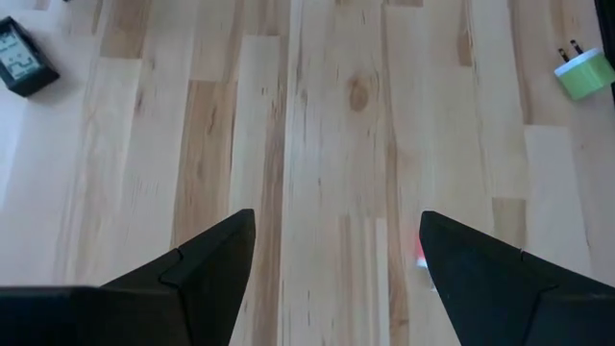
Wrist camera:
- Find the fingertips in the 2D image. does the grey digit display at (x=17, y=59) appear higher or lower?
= higher
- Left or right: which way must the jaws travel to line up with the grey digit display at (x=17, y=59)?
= left
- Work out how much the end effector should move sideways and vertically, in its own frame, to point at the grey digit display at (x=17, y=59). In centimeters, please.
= 25.7 to the left and 5.9 up
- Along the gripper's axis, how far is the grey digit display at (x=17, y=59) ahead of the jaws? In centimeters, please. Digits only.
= 18.0
